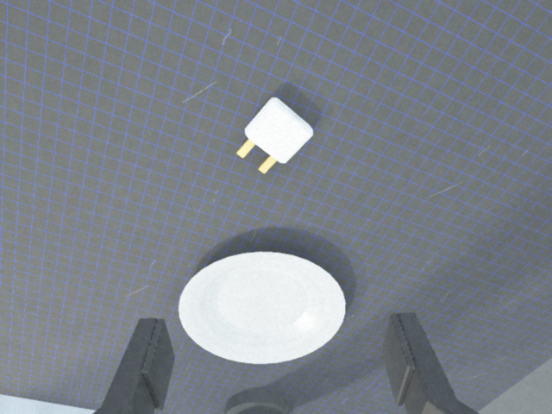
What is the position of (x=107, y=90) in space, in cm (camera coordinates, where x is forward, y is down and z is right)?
(27.2, -8.5, -12.3)

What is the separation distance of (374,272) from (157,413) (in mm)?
379

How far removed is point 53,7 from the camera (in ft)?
0.79

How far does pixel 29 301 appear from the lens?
393mm

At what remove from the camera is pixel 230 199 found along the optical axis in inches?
12.95

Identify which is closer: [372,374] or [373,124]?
[373,124]

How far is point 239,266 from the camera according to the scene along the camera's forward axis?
0.36m

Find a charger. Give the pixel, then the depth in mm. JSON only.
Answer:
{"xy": [276, 133], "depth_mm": 278}

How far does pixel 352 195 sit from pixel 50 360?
0.41 meters

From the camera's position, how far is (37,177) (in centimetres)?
31.0

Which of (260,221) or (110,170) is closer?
(110,170)

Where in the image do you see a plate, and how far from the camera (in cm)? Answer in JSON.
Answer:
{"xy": [261, 307], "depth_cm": 40.3}

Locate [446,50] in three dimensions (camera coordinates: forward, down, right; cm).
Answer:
(26.4, -11.1, 12.1)

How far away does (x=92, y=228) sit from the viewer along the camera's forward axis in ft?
1.12

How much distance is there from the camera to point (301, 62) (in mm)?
265

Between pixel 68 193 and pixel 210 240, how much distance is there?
0.13m

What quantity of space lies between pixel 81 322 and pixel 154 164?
22.7 centimetres

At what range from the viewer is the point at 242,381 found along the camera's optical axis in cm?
48.9
